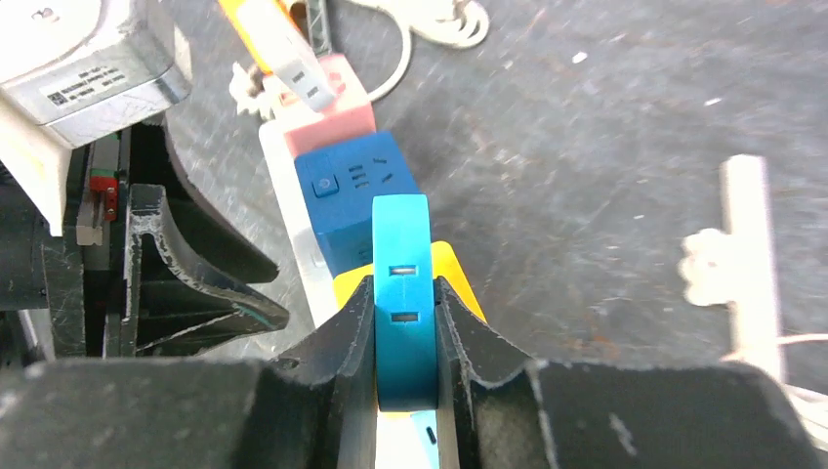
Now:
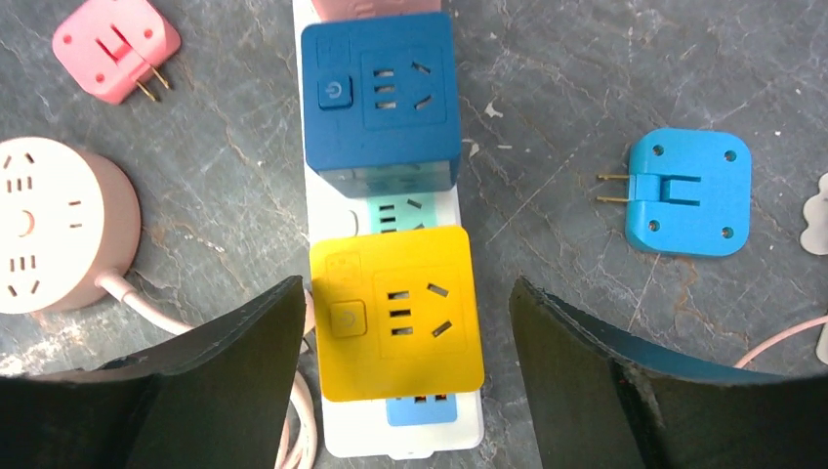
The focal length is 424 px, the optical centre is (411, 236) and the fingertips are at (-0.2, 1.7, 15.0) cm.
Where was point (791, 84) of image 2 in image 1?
[635, 178]
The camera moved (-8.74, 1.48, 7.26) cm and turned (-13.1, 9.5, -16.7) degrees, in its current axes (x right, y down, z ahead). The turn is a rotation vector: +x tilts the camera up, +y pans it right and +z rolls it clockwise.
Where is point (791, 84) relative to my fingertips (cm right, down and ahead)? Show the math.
Match in image 1: (635, 178)
Lens distortion: small
Without the rotation = (635, 178) rotated by (13.1, -9.5, 16.7) degrees = (580, 140)
Shift in x = 580 - 791 = -211 px
Pixels from centre = 580 - 411 = 169 px
Depth = (focal length * move right - pixels from centre * move ahead) / shift = (424 * (-8.74) - 169 * 7.26) / (-211) = (-3705.76 - 1226.94) / (-211) = -4932.7 / (-211) = 23.4 cm
Right of the camera ~ 21.2 cm
Down from the camera ~ -8.5 cm
Offset = (right, down, depth) - fingertips = (21.2, -8.5, 23.4) - (-0.2, 1.7, 15.0) = (21.4, -10.2, 8.4) cm
Would closing now pinch that exact spot? no
